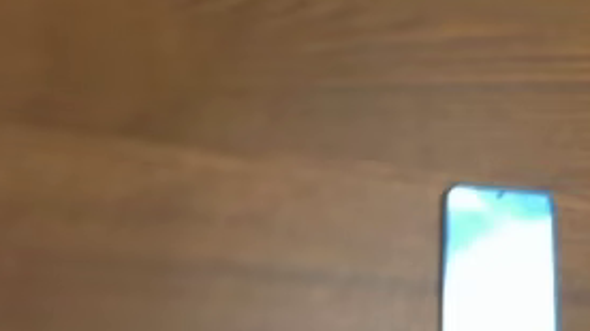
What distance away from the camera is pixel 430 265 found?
0.437 m

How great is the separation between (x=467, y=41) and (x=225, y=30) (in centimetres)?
16.8

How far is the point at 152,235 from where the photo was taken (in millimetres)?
441

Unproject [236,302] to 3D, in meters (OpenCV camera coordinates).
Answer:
(-0.033, 0.082, 0.428)

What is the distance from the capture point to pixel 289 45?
0.490 meters

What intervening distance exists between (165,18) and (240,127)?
92mm

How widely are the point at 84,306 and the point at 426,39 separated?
28.2cm

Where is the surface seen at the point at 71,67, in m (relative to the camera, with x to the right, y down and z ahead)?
(-0.136, -0.061, 0.480)

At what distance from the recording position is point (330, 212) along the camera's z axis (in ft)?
1.471

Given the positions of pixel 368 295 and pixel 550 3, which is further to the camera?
pixel 550 3

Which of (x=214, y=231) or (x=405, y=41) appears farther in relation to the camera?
(x=405, y=41)

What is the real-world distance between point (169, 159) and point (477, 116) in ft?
0.674

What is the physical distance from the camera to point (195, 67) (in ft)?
1.583

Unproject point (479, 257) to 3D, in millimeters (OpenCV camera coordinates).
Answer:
(118, 59, 431)

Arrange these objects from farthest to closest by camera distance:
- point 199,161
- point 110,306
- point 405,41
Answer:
point 405,41
point 199,161
point 110,306

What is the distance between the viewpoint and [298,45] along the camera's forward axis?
490 mm

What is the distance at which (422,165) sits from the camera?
0.461 metres

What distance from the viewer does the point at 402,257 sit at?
0.439 meters

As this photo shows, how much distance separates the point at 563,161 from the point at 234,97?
229 millimetres

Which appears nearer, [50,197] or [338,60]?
[50,197]

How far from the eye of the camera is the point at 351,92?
47.9cm

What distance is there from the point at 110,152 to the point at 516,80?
276 millimetres

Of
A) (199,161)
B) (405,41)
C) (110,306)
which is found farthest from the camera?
(405,41)
